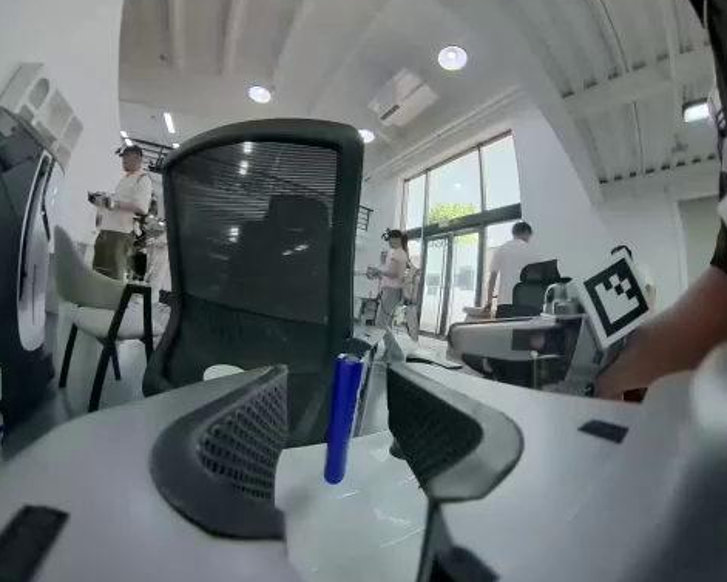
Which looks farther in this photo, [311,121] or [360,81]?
[360,81]

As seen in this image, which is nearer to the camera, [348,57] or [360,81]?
[348,57]

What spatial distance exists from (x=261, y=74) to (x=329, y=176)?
639.4 cm

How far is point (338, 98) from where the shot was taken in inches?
169.88

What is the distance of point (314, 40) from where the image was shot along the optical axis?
2.94 meters

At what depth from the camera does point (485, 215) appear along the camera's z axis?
414.1 cm

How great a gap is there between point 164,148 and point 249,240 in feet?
21.66

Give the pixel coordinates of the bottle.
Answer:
(340, 417)

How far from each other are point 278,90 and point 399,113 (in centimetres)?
305.0

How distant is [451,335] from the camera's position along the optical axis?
22.2 centimetres

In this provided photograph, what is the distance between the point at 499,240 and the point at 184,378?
184.68 inches

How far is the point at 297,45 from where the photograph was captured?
3020 mm

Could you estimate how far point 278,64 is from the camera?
3472 millimetres

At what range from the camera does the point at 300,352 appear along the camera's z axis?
416 millimetres

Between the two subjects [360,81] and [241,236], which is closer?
[241,236]

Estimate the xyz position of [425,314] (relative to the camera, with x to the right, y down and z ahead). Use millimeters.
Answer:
(1390, 536, 5286)

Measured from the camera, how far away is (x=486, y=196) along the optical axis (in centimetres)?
413.7

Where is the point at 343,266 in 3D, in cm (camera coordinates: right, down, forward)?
(-3.1, -3.8, 36.0)
